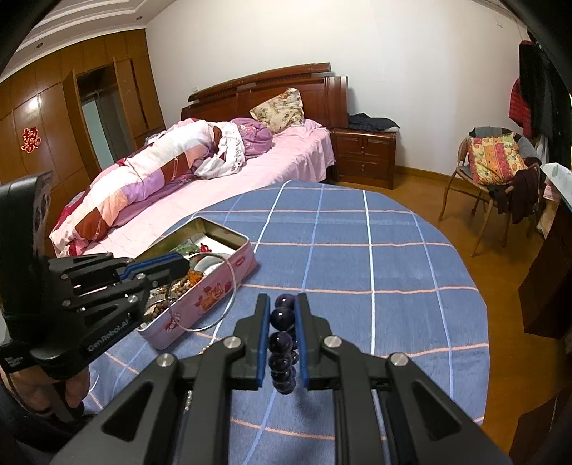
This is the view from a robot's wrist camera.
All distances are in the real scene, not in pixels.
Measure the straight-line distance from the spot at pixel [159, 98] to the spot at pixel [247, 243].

11.5 feet.

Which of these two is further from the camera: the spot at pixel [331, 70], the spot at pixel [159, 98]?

The spot at pixel [159, 98].

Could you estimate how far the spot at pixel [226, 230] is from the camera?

1.1 feet.

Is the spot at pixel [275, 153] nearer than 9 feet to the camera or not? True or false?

True.

